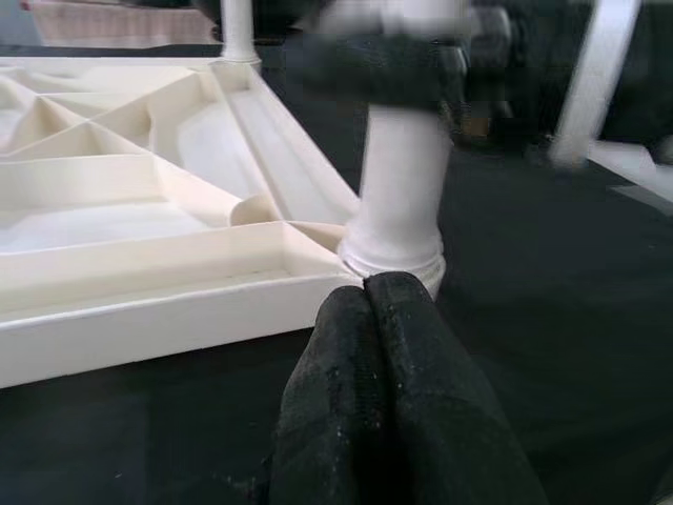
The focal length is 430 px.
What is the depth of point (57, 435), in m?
0.16
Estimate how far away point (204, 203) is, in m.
0.28
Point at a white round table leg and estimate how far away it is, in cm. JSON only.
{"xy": [237, 31], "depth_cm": 54.1}
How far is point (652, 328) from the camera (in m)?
0.24
